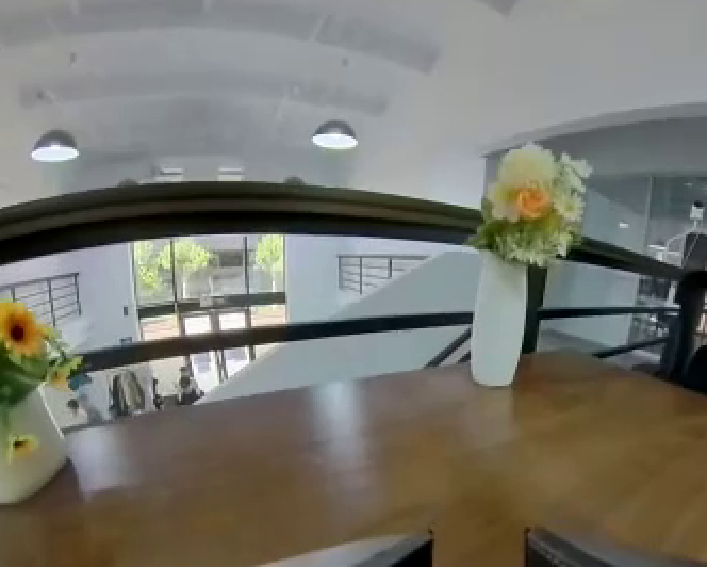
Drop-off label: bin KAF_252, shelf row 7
Q: how far apart the dark railing at pixel (224, 214) and point (601, 160)
Report lengths in centimetres.
A: 456.0 cm
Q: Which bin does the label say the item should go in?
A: KAF_252
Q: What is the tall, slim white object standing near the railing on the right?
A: a flower vase
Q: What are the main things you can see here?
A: vases, flowers, wooden tabletop, railings, lamps, windows
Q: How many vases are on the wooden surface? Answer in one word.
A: Two
Q: Between the dark railing at pixel (224, 214) and point (450, 455), what's closest to the camera?
A: point (450, 455)
